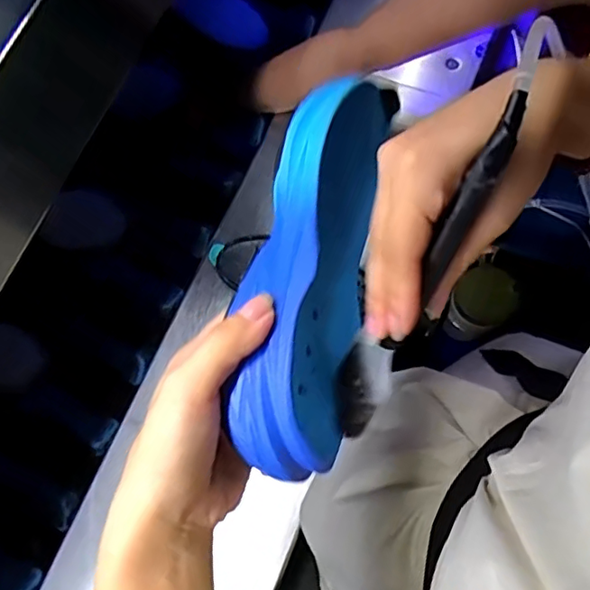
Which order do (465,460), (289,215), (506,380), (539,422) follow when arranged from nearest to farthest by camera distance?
(289,215) < (539,422) < (465,460) < (506,380)

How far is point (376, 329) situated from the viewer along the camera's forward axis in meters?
0.271

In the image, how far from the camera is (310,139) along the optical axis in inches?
12.28

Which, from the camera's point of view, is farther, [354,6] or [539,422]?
[354,6]

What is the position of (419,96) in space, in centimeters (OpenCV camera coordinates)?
(18.2, -29.2, 82.2)

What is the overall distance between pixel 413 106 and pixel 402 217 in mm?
660

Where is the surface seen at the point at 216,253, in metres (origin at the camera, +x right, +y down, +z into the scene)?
(-0.097, -0.052, 0.698)

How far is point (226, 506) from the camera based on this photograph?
0.874 ft

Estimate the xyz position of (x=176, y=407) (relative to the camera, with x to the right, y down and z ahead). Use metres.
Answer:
(-0.050, 0.047, 0.235)

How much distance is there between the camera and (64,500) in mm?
673

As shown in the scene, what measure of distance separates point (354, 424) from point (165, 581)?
0.115 metres

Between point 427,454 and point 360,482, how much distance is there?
0.224 feet

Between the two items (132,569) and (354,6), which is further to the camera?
(354,6)

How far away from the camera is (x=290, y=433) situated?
0.805 feet

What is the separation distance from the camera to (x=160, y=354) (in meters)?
0.696

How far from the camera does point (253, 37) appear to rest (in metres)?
0.916

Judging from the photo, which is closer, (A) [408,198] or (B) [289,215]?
(A) [408,198]

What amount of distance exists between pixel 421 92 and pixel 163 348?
518 millimetres

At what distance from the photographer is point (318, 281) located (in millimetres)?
327

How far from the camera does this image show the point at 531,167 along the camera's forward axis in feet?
0.788

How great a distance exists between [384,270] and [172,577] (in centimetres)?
16.3

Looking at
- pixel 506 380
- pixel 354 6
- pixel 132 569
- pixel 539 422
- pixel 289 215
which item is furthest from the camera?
pixel 354 6

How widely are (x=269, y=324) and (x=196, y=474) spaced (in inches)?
2.81
